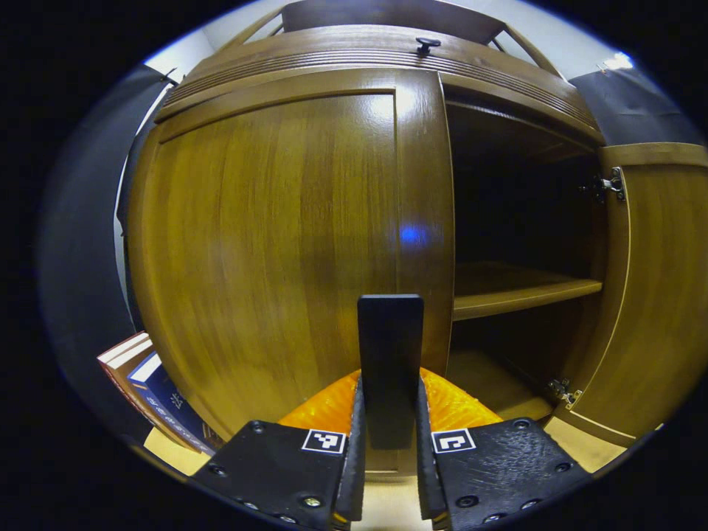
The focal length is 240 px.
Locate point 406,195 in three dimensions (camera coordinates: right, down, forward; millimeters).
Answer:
(30, -47, 130)

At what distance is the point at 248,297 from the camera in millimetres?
158

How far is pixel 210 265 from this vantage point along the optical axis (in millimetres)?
157

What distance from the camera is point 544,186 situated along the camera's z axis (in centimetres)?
27.4

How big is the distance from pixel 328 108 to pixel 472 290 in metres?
0.236

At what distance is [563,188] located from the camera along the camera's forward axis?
0.767 ft

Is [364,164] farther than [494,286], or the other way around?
[494,286]

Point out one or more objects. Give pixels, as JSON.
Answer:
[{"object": "cabinet", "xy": [367, 55]}, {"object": "small knob", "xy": [428, 44]}]

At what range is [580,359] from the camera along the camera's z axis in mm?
204

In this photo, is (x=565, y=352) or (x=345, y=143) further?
(x=565, y=352)

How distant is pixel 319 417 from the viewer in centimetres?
8.8

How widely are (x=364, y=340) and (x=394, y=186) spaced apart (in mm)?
101

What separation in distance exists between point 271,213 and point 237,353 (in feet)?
0.422

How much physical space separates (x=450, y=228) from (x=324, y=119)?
11.6 cm

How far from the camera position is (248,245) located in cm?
15.1

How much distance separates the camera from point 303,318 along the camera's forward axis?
0.508 ft

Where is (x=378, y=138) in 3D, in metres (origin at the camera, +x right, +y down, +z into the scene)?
(0.012, -0.089, 0.126)

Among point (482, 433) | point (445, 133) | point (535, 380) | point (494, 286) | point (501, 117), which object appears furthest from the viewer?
point (535, 380)
